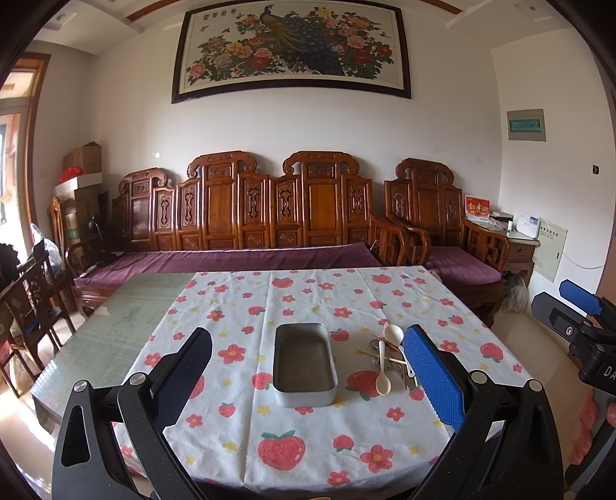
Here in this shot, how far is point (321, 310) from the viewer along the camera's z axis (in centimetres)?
70.7

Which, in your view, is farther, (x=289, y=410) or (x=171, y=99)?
(x=171, y=99)

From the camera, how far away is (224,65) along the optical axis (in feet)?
3.93

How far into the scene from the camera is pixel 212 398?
1.291 ft

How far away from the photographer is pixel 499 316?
1.30 meters

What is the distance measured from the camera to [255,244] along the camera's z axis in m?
1.57

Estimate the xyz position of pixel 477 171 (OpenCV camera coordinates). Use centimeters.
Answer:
(146.6, -78.1, 154.8)

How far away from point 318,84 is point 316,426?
1.81 meters

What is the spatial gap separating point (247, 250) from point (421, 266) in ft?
3.41

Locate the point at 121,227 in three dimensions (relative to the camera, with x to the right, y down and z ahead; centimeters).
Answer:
(-153.4, -28.5, 148.7)

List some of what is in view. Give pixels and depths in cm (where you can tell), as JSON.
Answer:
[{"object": "empty rectangular metal tin", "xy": [303, 364], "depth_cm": 50.0}, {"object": "strawberry-print tablecloth", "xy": [308, 431], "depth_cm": 34.0}, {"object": "glass-topped table", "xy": [116, 327]}]

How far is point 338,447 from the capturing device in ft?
1.00

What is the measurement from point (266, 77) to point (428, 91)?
1239mm

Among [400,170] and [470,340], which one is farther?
[400,170]

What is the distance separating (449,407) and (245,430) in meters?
0.40

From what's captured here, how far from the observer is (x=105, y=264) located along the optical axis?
4.089 ft

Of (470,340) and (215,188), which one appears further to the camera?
(215,188)

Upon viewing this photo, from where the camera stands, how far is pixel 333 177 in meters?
1.52
